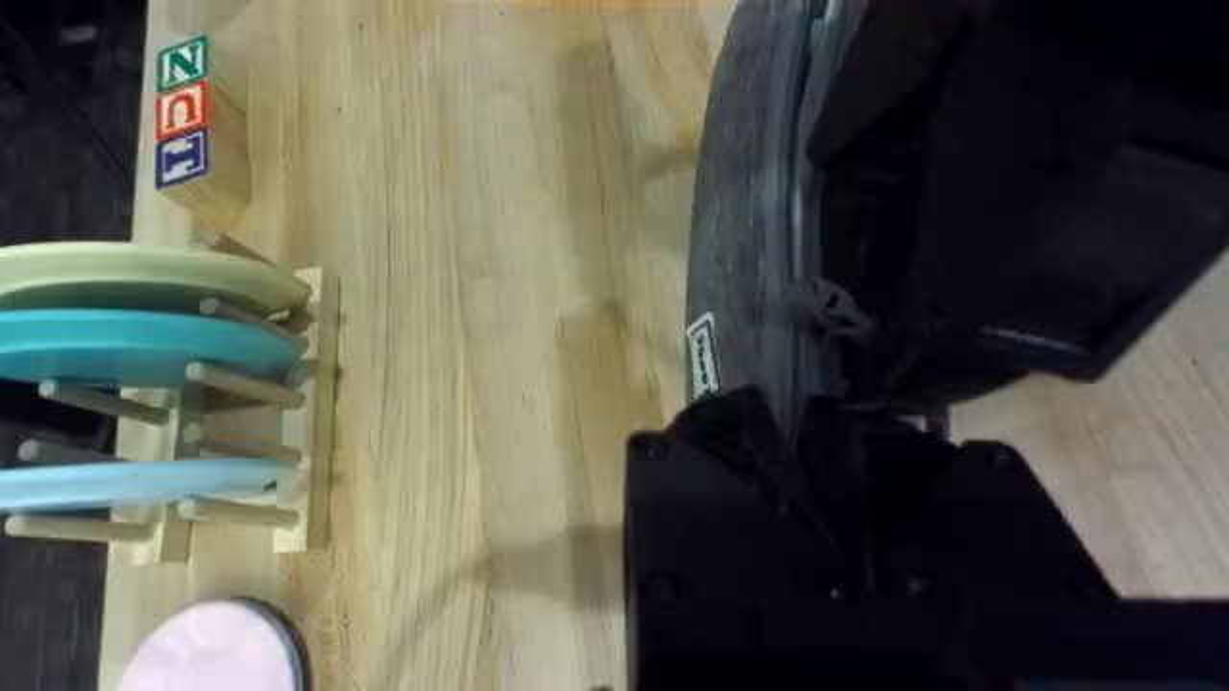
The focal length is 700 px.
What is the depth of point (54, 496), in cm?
20.2
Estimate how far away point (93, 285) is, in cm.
22.7
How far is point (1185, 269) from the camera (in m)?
0.11
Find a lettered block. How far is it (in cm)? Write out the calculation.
Location: (181, 106)
Endpoints: (156, 118), (206, 103)
Span in the image = √((206 − 156)² + (118 − 103)²) = 52 px
True span ≈ 2.8 cm
Distance = focal length × true span / span in the image = 700 × 2.8 / 52 = 37.7 cm
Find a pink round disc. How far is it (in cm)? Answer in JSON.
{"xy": [219, 645], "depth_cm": 27.8}
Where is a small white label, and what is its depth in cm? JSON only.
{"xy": [701, 333], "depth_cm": 23.9}
